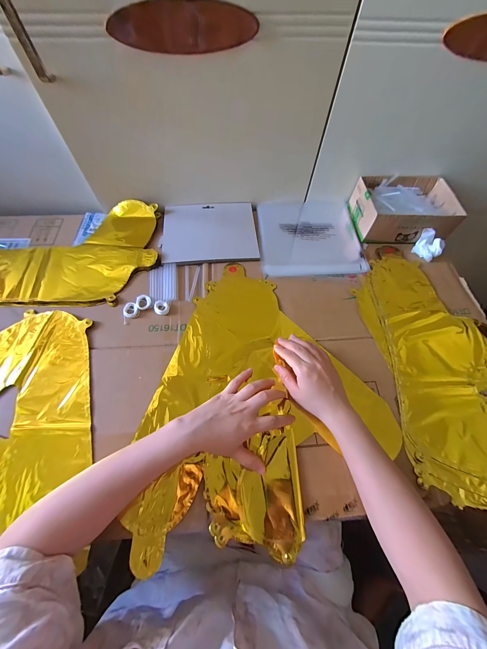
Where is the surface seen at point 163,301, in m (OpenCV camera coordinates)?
(-0.143, -0.042, 0.453)

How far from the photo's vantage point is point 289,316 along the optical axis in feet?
1.508

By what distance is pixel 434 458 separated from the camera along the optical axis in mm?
366

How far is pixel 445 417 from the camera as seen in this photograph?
0.389 meters

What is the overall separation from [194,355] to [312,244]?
0.339 meters

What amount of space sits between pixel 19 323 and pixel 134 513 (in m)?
0.355

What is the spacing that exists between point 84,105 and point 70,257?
0.832ft

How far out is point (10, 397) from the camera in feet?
1.228

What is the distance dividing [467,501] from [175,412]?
0.422 m

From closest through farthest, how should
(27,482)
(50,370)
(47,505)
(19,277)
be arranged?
1. (47,505)
2. (27,482)
3. (50,370)
4. (19,277)

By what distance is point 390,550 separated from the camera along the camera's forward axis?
0.290 m

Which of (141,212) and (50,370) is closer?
(50,370)

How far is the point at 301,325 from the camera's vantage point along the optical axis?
45.2cm

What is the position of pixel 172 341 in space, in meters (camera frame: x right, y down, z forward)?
(-0.121, 0.029, 0.426)

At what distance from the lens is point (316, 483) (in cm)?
34.6

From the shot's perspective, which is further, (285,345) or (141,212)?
(141,212)

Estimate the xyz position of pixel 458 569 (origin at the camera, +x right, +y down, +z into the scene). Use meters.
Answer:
(0.222, 0.253, 0.260)

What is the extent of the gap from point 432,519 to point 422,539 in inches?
1.24

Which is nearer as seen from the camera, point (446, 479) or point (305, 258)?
point (446, 479)

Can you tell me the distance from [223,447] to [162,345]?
0.191 m

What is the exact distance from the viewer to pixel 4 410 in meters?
0.365

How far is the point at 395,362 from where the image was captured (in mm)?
418

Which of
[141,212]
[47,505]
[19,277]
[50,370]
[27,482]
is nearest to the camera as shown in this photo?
[47,505]
